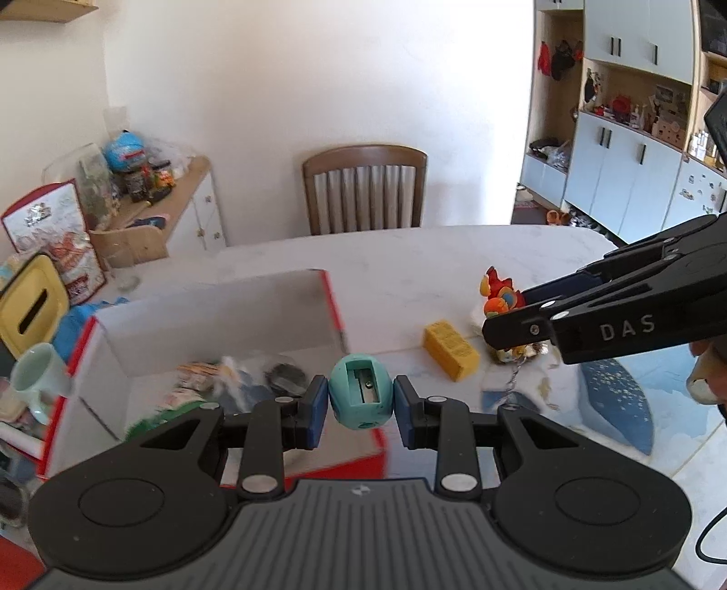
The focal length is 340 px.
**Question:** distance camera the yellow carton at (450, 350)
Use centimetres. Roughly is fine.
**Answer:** around 37 cm

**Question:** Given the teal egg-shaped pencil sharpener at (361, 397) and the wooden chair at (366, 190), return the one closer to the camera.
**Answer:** the teal egg-shaped pencil sharpener

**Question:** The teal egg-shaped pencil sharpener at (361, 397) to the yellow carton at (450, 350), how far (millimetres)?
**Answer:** around 248 mm

